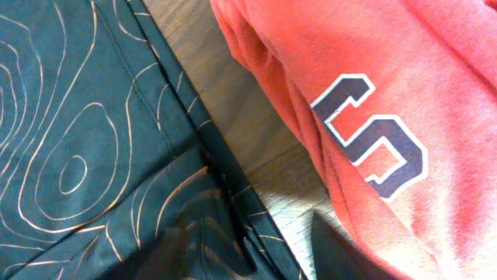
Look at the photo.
Which way in the onboard image, up or down, gets the tool pointing at the cloth seen at <373, 70>?
a. up
b. down
-> a
Lateral offset direction of the cloth seen at <373, 70> relative to the TCP: left or right?
a. left
b. right
-> b
what is distance of the cloth seen at <373, 70> to the camera
a. 9cm
b. 5cm
-> a
